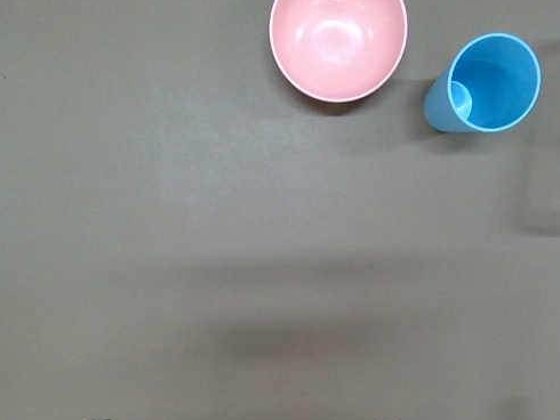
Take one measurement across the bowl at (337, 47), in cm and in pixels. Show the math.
Actual size ≈ 13.0 cm
Opposite edges: (272, 49), (404, 49)
Size in pixels = 404 − 272 = 132 px
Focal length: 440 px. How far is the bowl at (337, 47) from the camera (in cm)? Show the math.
Depth = focal length × actual size / size in pixels = 440 × 13.0 / 132 = 43.3 cm
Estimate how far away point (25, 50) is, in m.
0.477
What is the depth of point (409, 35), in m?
0.479
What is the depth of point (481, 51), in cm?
40.9
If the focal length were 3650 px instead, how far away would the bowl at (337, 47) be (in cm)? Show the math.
Depth = focal length × actual size / size in pixels = 3650 × 13.0 / 132 = 359.5 cm
